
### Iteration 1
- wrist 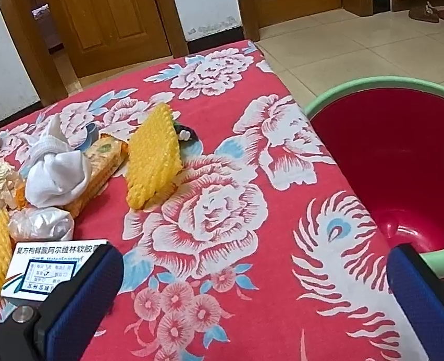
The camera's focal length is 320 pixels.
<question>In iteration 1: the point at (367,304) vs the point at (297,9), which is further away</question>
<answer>the point at (297,9)</answer>

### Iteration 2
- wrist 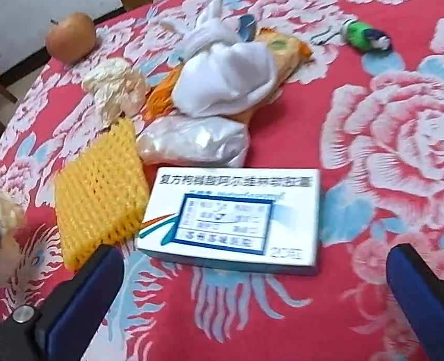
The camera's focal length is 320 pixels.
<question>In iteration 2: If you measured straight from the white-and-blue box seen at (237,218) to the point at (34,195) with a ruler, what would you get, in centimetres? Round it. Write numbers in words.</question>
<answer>twenty-one centimetres</answer>

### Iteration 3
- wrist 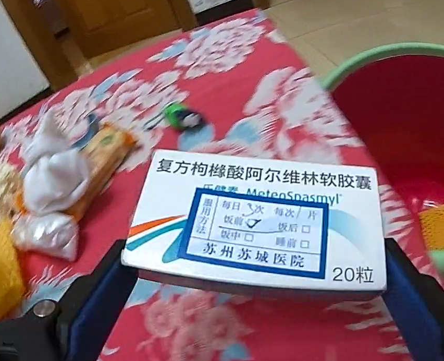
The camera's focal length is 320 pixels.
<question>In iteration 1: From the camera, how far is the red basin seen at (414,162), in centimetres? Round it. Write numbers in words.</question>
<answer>thirty-eight centimetres</answer>
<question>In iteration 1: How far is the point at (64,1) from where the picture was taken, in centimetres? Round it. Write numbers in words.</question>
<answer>one hundred seventy-three centimetres</answer>
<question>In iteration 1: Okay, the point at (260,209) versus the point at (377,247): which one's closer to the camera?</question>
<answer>the point at (377,247)</answer>
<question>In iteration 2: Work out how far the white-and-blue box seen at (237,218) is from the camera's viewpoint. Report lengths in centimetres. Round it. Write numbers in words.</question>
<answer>fifteen centimetres</answer>
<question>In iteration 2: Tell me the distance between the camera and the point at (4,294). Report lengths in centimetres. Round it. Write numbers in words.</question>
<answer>twenty centimetres</answer>
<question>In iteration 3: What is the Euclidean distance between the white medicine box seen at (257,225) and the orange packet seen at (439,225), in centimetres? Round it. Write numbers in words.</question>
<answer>forty centimetres</answer>
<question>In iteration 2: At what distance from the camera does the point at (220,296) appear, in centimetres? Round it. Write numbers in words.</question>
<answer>fifteen centimetres</answer>
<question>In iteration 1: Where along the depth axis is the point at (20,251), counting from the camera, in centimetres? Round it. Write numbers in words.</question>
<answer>twenty-one centimetres</answer>
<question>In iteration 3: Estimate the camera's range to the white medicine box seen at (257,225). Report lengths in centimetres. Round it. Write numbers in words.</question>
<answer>eleven centimetres</answer>
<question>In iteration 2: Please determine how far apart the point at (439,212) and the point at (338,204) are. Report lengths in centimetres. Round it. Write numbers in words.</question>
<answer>five centimetres</answer>
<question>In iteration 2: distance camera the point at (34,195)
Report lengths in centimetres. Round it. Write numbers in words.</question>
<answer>twenty-five centimetres</answer>
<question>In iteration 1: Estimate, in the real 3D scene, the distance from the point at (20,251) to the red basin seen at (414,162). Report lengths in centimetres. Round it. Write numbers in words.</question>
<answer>forty-six centimetres</answer>
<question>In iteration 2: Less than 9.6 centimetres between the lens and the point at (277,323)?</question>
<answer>no</answer>
